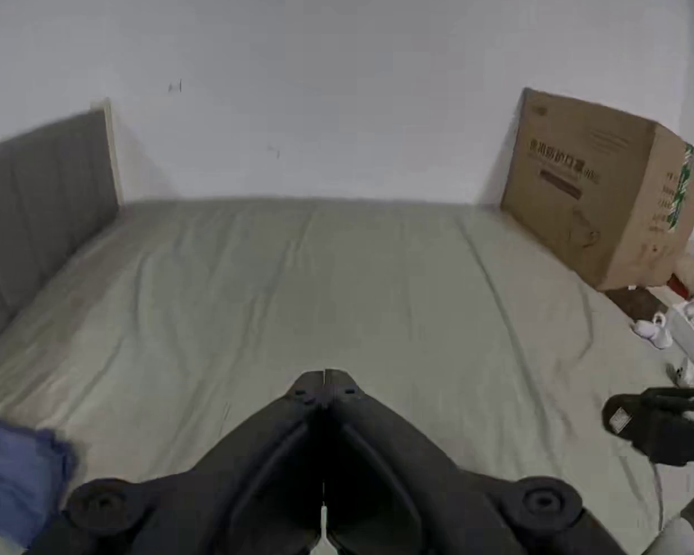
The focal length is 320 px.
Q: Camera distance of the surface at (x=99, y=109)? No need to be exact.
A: about 715 mm
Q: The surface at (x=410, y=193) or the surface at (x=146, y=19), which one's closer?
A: the surface at (x=146, y=19)
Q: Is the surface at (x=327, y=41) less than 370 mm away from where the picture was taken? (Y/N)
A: N
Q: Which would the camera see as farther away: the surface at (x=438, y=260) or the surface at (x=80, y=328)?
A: the surface at (x=438, y=260)
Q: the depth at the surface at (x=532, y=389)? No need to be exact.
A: about 481 mm
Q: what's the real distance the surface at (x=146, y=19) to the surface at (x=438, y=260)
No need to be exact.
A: about 1164 mm
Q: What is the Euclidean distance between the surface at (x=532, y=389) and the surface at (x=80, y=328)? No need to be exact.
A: about 837 mm
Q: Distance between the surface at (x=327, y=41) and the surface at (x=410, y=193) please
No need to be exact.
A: about 614 mm
